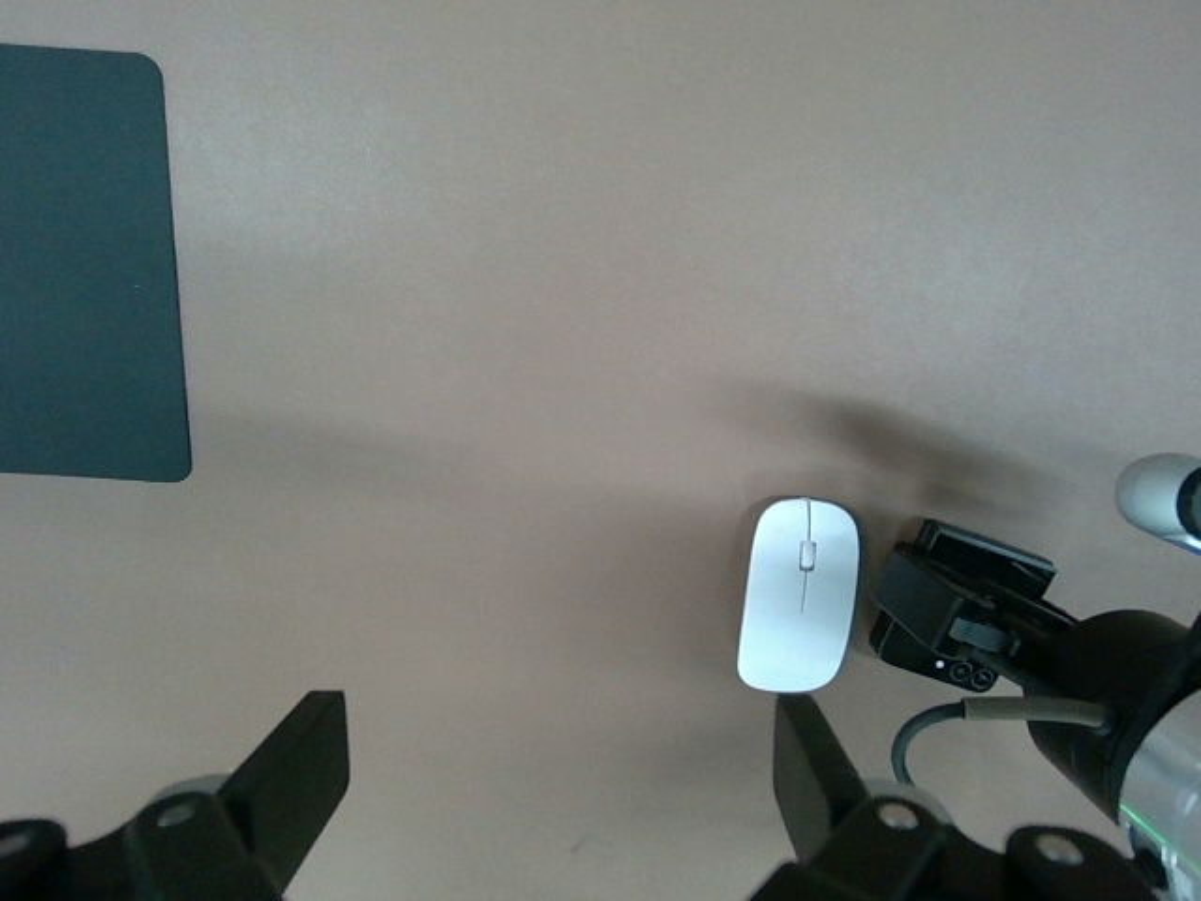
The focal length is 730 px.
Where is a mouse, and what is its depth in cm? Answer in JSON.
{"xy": [802, 577], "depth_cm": 37.6}
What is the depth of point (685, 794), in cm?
43.3
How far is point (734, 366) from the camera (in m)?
0.374
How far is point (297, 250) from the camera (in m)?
0.360
